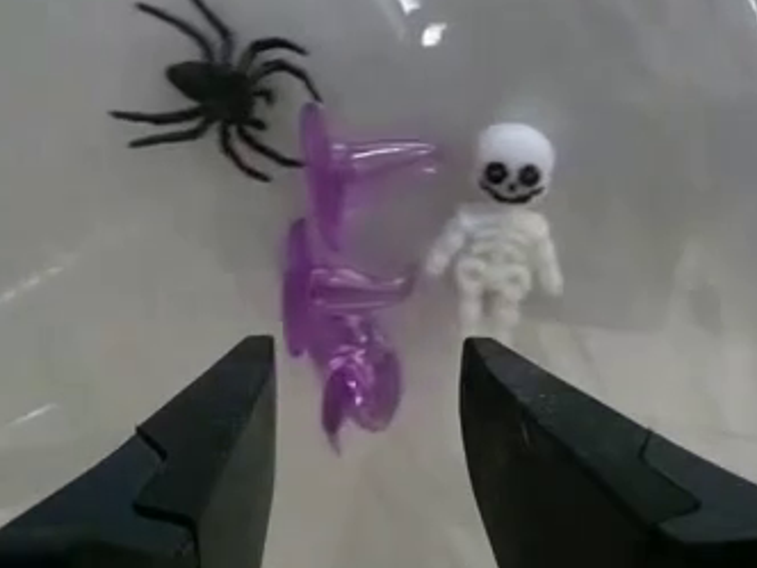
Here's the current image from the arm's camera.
> Which is nearer to the fingertips of the gripper, the purple trinket at [343, 281] or the black spider at [215, 83]?
A. the black spider
B. the purple trinket
B.
